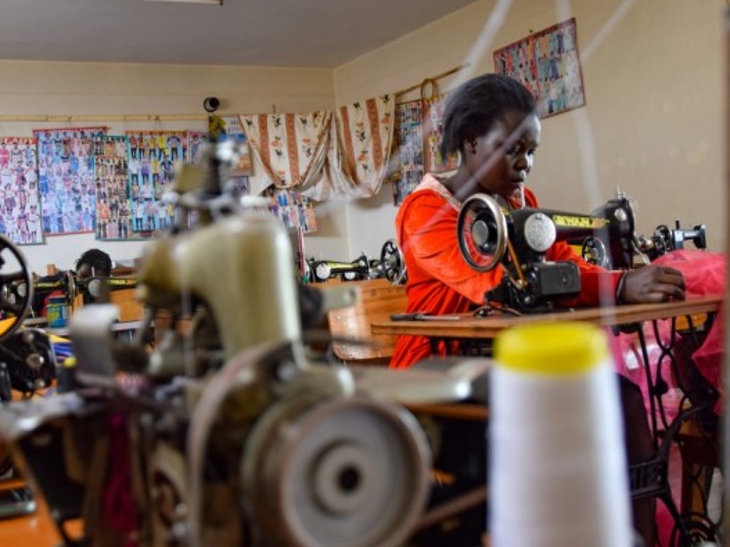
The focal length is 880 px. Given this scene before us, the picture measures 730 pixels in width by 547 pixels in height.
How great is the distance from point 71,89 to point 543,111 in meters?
4.68

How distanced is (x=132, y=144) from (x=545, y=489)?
8.87 metres

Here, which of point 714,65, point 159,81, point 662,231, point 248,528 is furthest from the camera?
point 159,81

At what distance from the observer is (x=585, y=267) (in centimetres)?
273

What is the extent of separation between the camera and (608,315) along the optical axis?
2.20m

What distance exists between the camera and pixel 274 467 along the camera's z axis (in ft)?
1.74

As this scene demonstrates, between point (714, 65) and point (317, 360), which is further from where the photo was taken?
point (714, 65)

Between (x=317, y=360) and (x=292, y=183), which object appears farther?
(x=292, y=183)

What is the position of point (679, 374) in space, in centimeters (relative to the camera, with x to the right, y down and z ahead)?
(93, 30, 258)

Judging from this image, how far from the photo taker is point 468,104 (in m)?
2.72

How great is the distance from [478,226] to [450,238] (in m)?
0.16

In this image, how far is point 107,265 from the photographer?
3.71 m

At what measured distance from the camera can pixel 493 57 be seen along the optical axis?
24.3 ft

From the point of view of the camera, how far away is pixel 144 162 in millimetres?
8871

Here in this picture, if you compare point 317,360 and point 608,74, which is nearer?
point 317,360

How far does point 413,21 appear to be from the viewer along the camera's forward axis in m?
8.05

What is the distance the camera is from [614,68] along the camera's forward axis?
6.35m

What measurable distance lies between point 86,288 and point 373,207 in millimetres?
6268

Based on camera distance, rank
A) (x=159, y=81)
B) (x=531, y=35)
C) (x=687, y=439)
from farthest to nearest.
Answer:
(x=159, y=81) → (x=531, y=35) → (x=687, y=439)

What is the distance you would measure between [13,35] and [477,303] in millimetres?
6348

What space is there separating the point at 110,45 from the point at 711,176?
17.9ft

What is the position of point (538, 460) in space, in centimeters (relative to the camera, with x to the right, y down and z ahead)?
(9, 10, 46)

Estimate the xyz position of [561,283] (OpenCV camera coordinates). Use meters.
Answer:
(0.55, 0.03, 2.43)
